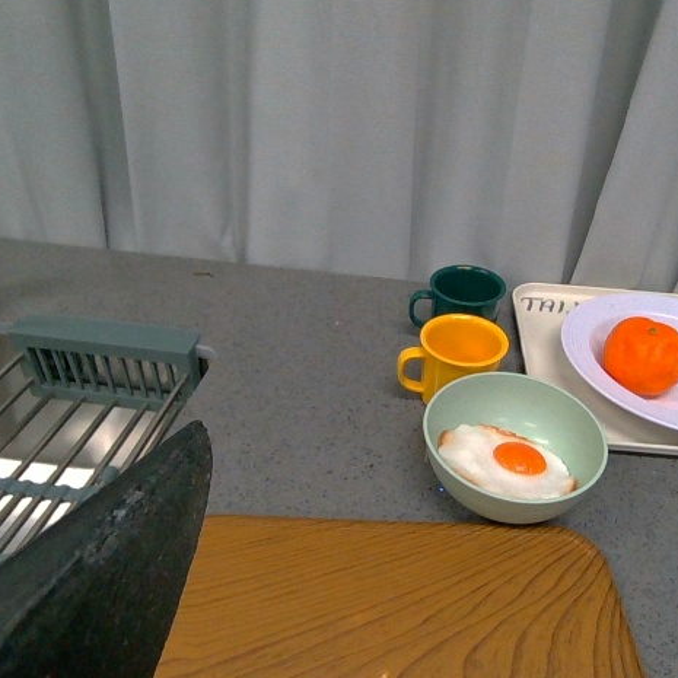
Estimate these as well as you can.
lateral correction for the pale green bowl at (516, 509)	Right.
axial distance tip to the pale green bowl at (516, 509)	19.7 cm.
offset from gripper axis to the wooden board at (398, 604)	0.8 cm to the left / 25.1 cm down.
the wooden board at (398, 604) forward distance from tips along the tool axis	14.5 cm.
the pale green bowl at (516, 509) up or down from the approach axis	Down.
